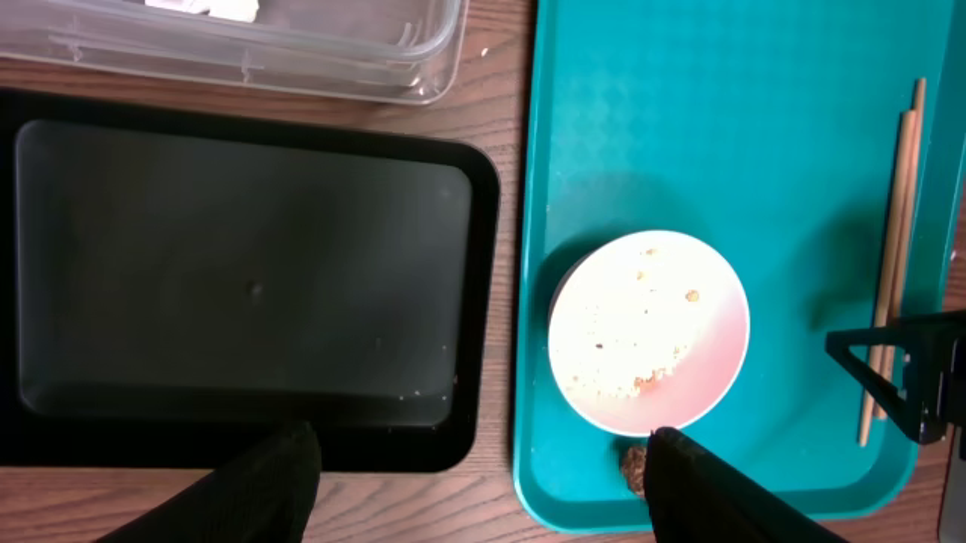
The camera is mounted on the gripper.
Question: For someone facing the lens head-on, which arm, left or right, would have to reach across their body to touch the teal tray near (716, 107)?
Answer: Right.

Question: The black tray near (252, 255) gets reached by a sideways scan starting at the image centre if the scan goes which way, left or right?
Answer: Left.

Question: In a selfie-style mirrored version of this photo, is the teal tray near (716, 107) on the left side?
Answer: Yes.

